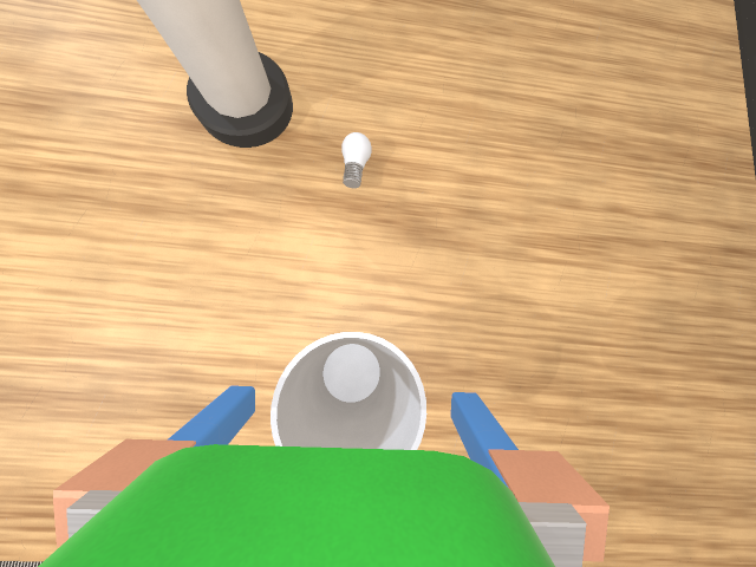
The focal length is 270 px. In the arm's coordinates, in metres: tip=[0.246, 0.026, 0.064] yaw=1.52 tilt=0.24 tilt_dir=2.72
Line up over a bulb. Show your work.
Bulb: pixel (354, 157)
Where the gripper would land: (353, 364)
Offset right in the picture ≈ -0.005 m
Offset up in the picture ≈ 0.183 m
Picture right, in the arm's axes = (cos(yaw), sin(yaw)) = (cos(1.52), sin(1.52)) = (0.051, 0.999)
Picture up, in the arm's axes = (-sin(yaw), cos(yaw)) = (-0.999, 0.051)
Move = offset right · picture right + offset up · picture up = -0.005 · (0.051, 0.999) + 0.183 · (-0.999, 0.051) = (-0.183, 0.004) m
Goal = tip + move = (0.246, 0.026) + (-0.183, 0.004) = (0.063, 0.030) m
Length of the move = √((-0.183)² + 0.004²) = 0.183 m
Already lined up (within 0.02 m)? 0.183 ≥ 0.02, so no
